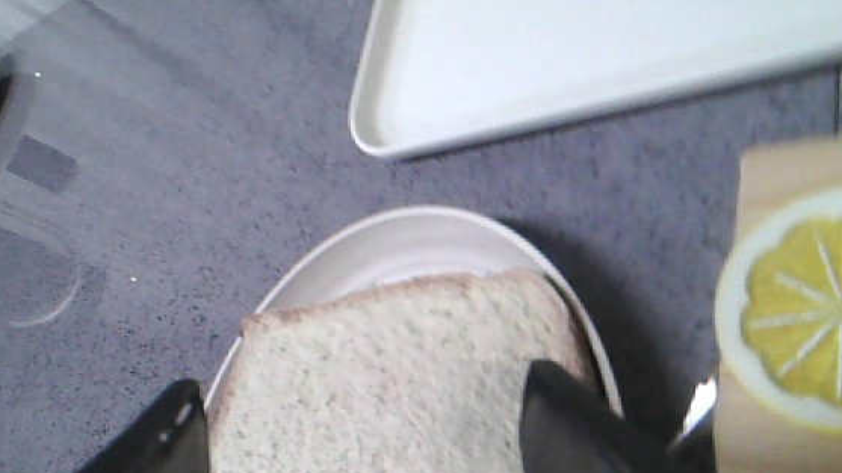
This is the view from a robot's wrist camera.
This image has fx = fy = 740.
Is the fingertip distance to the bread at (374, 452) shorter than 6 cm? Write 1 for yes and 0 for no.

0

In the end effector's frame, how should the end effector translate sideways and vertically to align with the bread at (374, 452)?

0.2 cm right and 5.8 cm down

